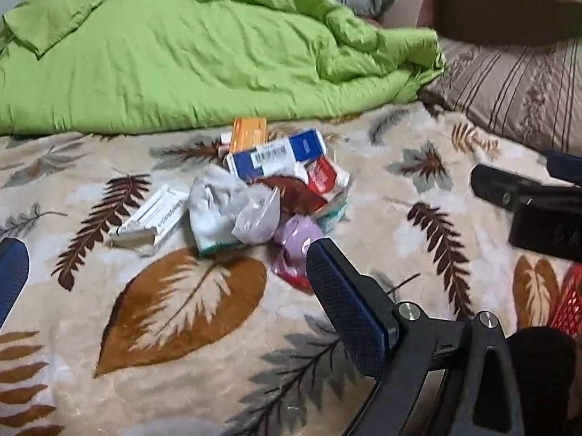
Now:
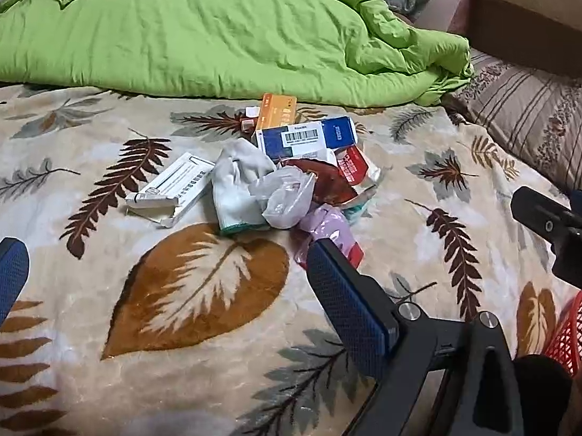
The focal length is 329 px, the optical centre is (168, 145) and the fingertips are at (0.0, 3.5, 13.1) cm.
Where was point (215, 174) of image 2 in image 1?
[190, 201]
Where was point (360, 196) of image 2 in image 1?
[331, 202]
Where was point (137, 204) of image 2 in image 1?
[119, 237]
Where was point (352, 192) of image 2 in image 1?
[321, 200]
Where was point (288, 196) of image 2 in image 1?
[255, 212]
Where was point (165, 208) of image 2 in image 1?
[145, 237]
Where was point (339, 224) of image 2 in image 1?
[310, 232]
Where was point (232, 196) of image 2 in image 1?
[207, 220]
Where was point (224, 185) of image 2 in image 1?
[199, 211]
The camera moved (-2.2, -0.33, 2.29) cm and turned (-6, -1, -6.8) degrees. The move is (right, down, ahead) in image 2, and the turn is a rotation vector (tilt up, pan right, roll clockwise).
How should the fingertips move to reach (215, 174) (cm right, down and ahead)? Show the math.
Match in image 1: (190, 201)
Lens distortion: small
With the camera's turn undone = (190, 201) rotated by (6, 1, 6.8) degrees = (191, 169)
Disparity in x = 191 - 215 = -24 px
Pixels from centre = 191 - 168 = 23 px
Depth = (focal length * move right - pixels from centre * move ahead) / disparity = (329 * (-2.2) - 23 * 2.29) / (-24) = (-723.8 - 52.67) / (-24) = -776.47 / (-24) = 32.4 cm
Right of the camera = (x - centre x) * depth / focal length = (215 - 168) * 32.4 / 329 = 4.6 cm
Down from the camera = (y - centre y) * depth / focal length = (174 - 145) * 32.4 / 329 = 2.9 cm
Offset = (right, down, depth) - fingertips = (4.6, 2.9, 32.4) - (0.0, 3.5, 13.1) = (4.6, -0.6, 19.3) cm
Between the fingers? no
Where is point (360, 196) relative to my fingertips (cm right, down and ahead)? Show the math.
Match in image 1: (331, 202)
Lens distortion: too large to triangulate
Depth by eye ~ 27.2 cm
Right of the camera ~ 18.3 cm
Down from the camera ~ 4.8 cm
Offset = (right, down, depth) - fingertips = (18.3, 4.8, 27.2) - (0.0, 3.5, 13.1) = (18.3, 1.3, 14.1) cm
Between the fingers? no
